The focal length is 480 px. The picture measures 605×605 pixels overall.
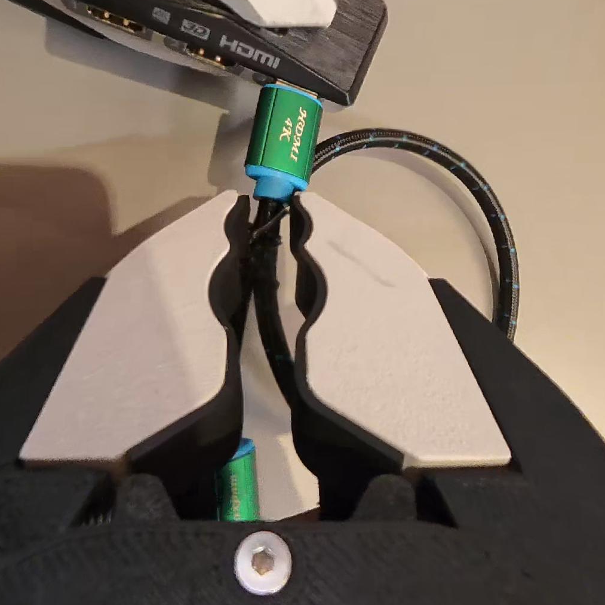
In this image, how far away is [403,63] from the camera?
191mm

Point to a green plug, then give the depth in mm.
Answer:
(283, 140), 129 mm

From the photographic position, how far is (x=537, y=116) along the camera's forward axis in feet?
0.695

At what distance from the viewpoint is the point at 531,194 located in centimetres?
20.9

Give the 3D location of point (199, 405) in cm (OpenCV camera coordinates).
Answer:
(-1.5, 1.4, 7.3)

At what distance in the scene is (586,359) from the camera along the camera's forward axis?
0.701 feet

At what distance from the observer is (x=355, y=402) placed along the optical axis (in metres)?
0.074

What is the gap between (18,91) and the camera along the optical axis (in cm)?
14.4

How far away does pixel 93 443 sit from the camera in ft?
0.222

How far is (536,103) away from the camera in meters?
0.212

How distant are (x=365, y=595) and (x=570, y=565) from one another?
0.080 ft

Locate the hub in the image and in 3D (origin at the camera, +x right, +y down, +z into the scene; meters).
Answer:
(333, 36), at (0.009, -0.078, 0.130)

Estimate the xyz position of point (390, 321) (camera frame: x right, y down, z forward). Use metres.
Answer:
(0.015, 0.002, 0.088)

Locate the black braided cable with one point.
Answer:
(493, 213)
